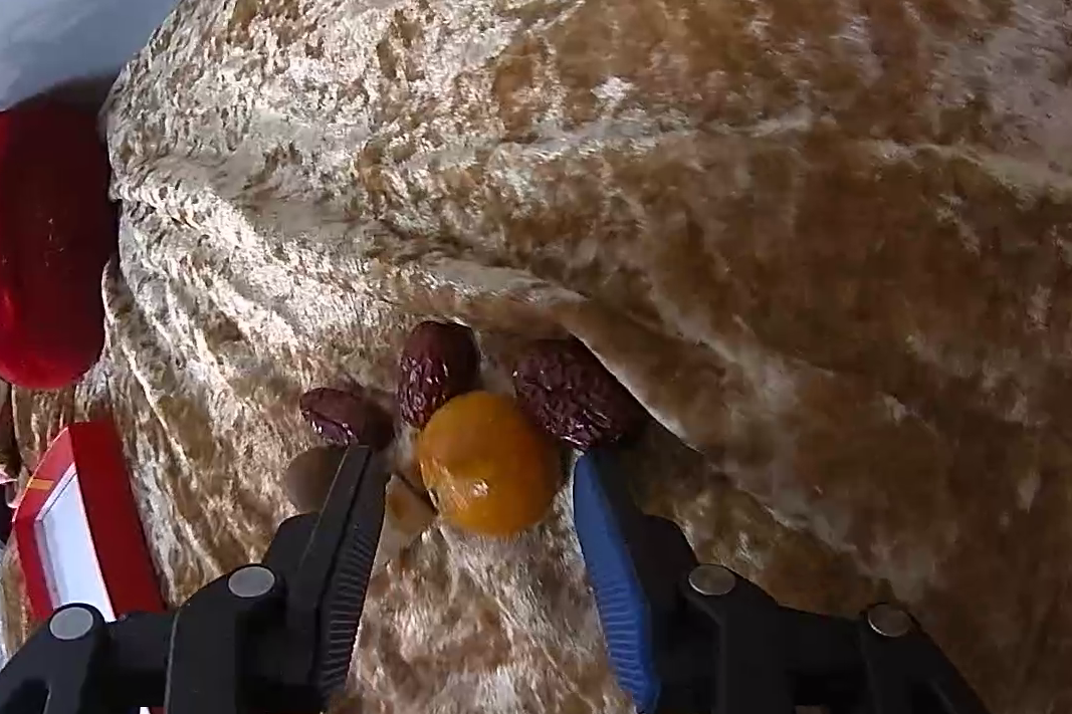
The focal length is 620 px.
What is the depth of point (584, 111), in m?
0.124
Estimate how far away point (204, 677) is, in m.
0.057
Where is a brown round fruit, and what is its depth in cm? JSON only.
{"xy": [491, 473], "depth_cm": 12.4}
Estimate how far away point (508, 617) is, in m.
0.142
